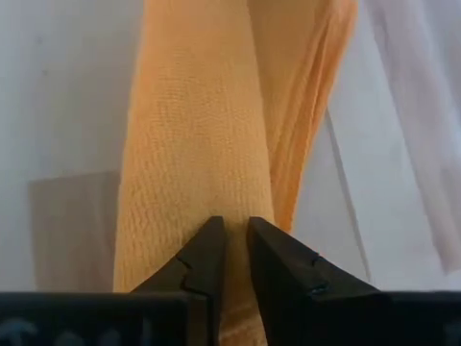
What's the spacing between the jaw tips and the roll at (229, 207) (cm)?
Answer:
1.0
